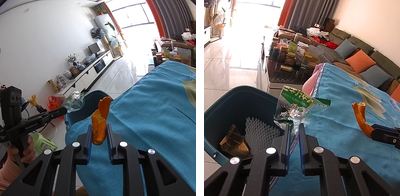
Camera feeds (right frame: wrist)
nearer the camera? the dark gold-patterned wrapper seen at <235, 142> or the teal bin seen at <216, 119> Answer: The teal bin
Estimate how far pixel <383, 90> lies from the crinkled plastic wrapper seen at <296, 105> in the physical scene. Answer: About 186 cm
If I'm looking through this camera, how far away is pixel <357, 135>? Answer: About 22 cm
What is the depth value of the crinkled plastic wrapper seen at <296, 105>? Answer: About 14 cm
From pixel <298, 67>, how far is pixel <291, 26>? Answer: About 274 cm
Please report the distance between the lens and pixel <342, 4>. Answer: About 266 cm
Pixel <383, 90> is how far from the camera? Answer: About 150 cm
